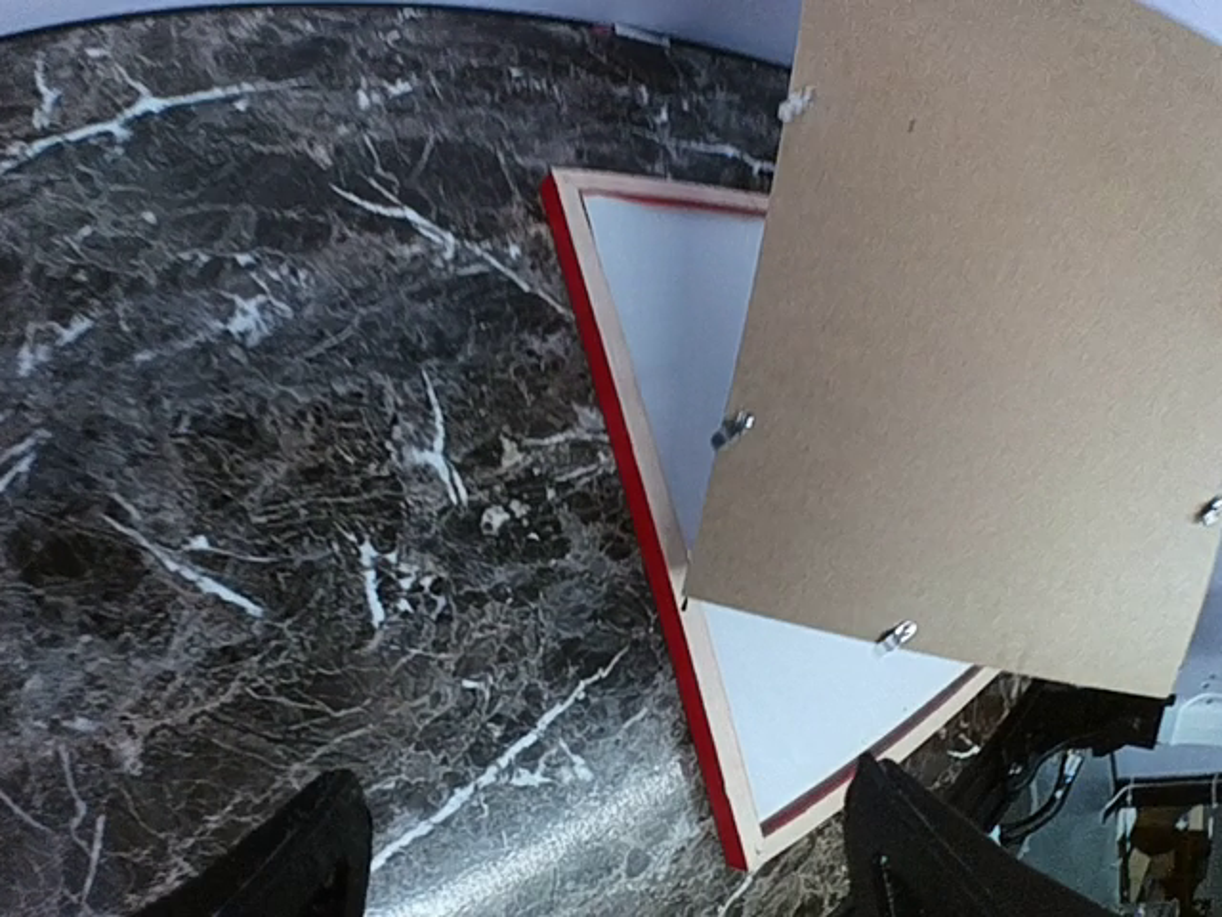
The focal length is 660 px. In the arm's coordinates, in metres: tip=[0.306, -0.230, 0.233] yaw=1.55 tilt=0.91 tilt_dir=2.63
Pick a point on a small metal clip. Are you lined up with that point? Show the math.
Small metal clip: pixel (736, 425)
Where the gripper would land if it went straight down: (363, 725)
Offset right in the image ~ 0.143 m
Offset up in the image ~ 0.137 m
Image right, in the arm's axes = (cos(yaw), sin(yaw)) = (cos(1.55), sin(1.55)) = (0.021, 1.000)
Image up, in the arm's axes = (-sin(yaw), cos(yaw)) = (-1.000, 0.021)
Move = offset right * image right + offset up * image up = 0.143 * (0.021, 1.000) + 0.137 * (-1.000, 0.021) = (-0.134, 0.146) m
Goal = tip + move = (0.306, -0.230) + (-0.134, 0.146) = (0.172, -0.084) m
Distance to move = sqrt((-0.134)**2 + 0.146**2) = 0.198 m
Lined up (within 0.02 m)? 0.198 >= 0.02, so no
